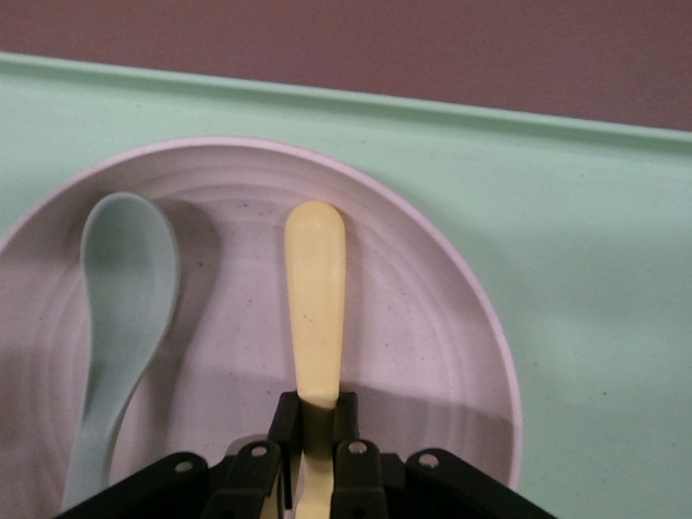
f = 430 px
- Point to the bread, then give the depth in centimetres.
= Not in this picture.
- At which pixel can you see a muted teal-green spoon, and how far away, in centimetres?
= <126, 294>, 15.1 cm
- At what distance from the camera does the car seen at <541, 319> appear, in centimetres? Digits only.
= Car not found.
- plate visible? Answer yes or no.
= Yes.
